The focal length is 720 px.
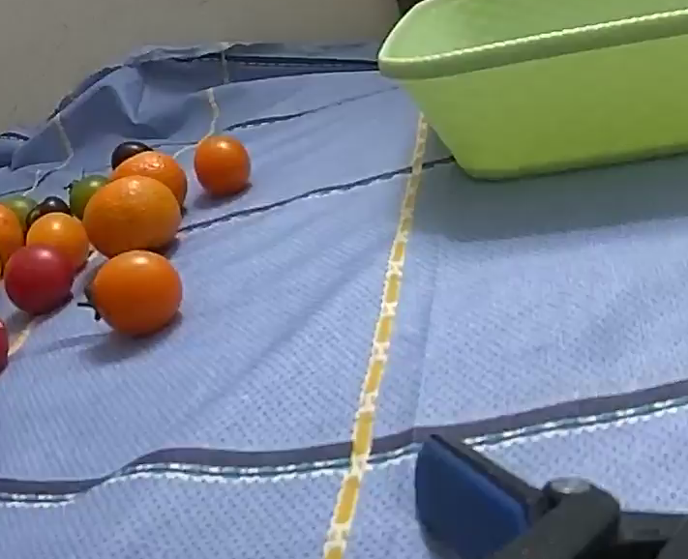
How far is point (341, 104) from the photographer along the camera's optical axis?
45.9 centimetres

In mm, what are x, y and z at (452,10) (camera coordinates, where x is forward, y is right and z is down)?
(380, 65, -147)

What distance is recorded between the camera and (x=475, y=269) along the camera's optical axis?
0.744 ft

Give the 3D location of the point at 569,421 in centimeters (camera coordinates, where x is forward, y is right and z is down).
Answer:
(16.1, 5.4, 3.2)

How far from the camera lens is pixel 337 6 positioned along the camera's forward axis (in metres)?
0.55

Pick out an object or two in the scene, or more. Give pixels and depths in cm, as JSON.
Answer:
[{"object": "empty green tub", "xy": [600, 60], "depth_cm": 22.5}]

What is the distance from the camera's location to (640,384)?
0.537 ft

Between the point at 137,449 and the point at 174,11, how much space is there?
463mm

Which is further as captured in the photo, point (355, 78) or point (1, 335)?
point (355, 78)

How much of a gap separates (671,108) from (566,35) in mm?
50

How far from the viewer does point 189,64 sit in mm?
567

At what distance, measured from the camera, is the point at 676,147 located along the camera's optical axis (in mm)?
247

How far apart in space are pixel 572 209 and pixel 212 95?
0.35 m

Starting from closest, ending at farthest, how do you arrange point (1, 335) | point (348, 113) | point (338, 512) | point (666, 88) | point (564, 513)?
point (564, 513) → point (338, 512) → point (666, 88) → point (1, 335) → point (348, 113)

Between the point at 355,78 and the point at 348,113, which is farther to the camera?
the point at 355,78

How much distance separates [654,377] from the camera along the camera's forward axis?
0.16 meters

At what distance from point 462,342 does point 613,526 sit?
112 mm

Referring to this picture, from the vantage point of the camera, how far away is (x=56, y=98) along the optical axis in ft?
1.98
